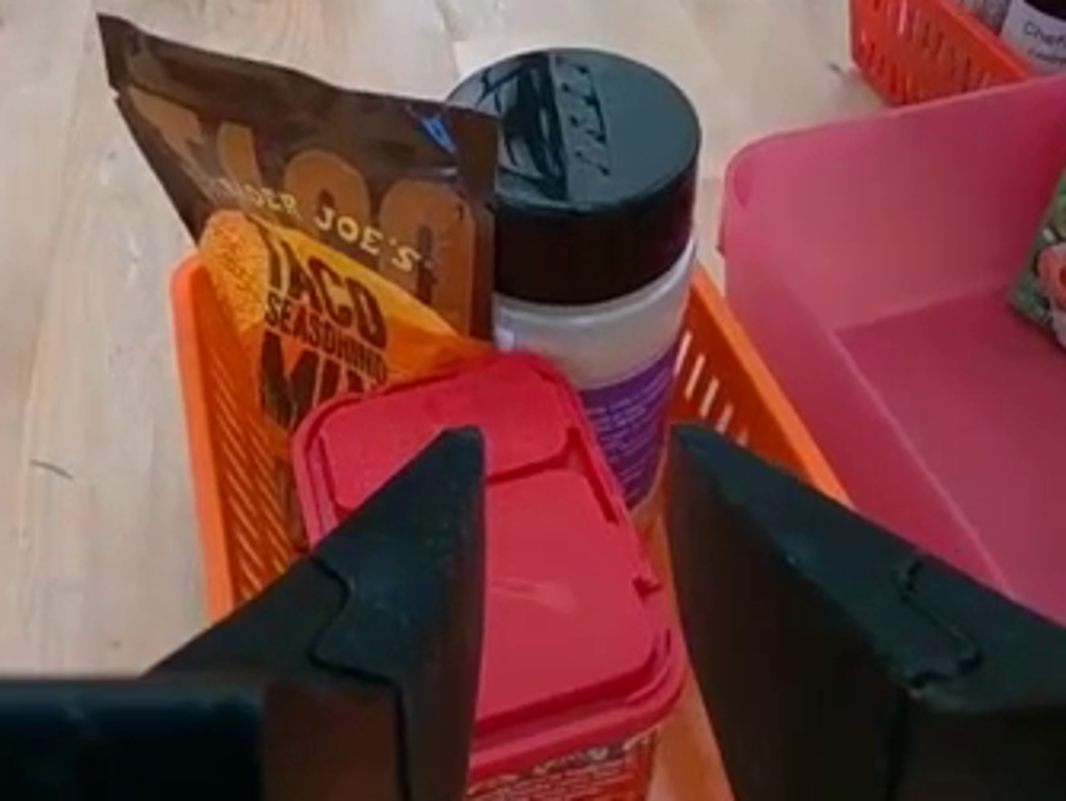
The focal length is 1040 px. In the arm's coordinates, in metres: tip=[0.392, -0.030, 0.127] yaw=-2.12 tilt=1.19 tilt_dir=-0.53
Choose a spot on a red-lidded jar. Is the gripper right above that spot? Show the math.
Red-lidded jar: pixel (582, 662)
Where the gripper would land: (571, 667)
Offset right in the image ≈ 0.002 m
Offset up in the image ≈ 0.001 m
Image right, in the arm's axes = (cos(yaw), sin(yaw)) = (cos(-2.12), sin(-2.12)) = (-0.522, -0.853)
Image up, in the arm's axes = (-sin(yaw), cos(yaw)) = (0.853, -0.522)
Move = offset right × image right + offset up × image up = 0.002 × (-0.522, -0.853) + 0.001 × (0.853, -0.522) = (0.000, -0.002) m
Goal = tip + move = (0.392, -0.030) + (0.000, -0.002) = (0.392, -0.032) m
Distance to move = √(0.000² + (-0.002)²) = 0.002 m
Lined up (within 0.02 m)? 0.002 < 0.02, so yes
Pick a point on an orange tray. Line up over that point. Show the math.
Orange tray: pixel (726, 390)
Where the gripper would land: (571, 667)
Offset right in the image ≈ 0.038 m
Offset up in the image ≈ 0.078 m
Image right, in the arm's axes = (cos(yaw), sin(yaw)) = (cos(-2.12), sin(-2.12)) = (-0.522, -0.853)
Image up, in the arm's axes = (-sin(yaw), cos(yaw)) = (0.853, -0.522)
Move = offset right × image right + offset up × image up = 0.038 × (-0.522, -0.853) + 0.078 × (0.853, -0.522) = (0.047, -0.073) m
Goal = tip + move = (0.392, -0.030) + (0.047, -0.073) = (0.439, -0.103) m
Distance to move = √(0.047² + (-0.073)²) = 0.087 m
Lined up before moving (within 0.02 m)? 0.087 ≥ 0.02, so no
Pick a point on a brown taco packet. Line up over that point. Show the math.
Brown taco packet: pixel (327, 183)
Where the gripper would land: (571, 667)
Offset right in the image ≈ -0.035 m
Offset up in the image ≈ 0.070 m
Image right, in the arm's axes = (cos(yaw), sin(yaw)) = (cos(-2.12), sin(-2.12)) = (-0.522, -0.853)
Image up, in the arm's axes = (-sin(yaw), cos(yaw)) = (0.853, -0.522)
Move = offset right × image right + offset up × image up = -0.035 × (-0.522, -0.853) + 0.070 × (0.853, -0.522) = (0.078, -0.007) m
Goal = tip + move = (0.392, -0.030) + (0.078, -0.007) = (0.470, -0.037) m
Distance to move = √(0.078² + (-0.007)²) = 0.078 m
Lined up before moving (within 0.02 m)? 0.078 ≥ 0.02, so no
